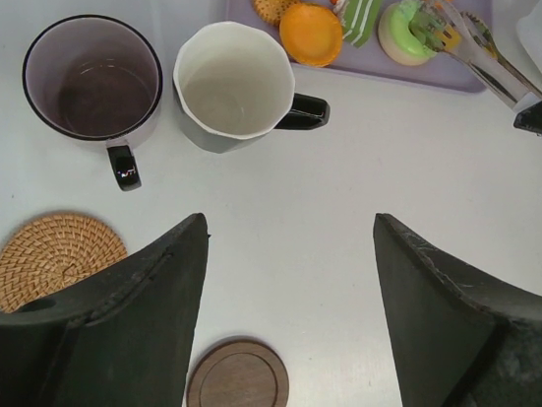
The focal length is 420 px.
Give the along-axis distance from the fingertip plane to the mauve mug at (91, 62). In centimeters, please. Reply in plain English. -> Still 20.9 cm.
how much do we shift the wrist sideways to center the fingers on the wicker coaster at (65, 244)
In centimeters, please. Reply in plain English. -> That's 18.6 cm to the left.
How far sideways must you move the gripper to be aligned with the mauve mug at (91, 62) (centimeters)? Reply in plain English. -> That's 16.5 cm to the left.
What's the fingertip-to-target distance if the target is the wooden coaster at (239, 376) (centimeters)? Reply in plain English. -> About 27.8 cm.
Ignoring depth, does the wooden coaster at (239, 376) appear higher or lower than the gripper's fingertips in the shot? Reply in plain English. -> The wooden coaster at (239, 376) is lower in the shot.
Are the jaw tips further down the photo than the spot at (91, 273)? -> No.
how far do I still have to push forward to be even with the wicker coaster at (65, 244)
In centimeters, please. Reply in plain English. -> Close to 9.2 cm.
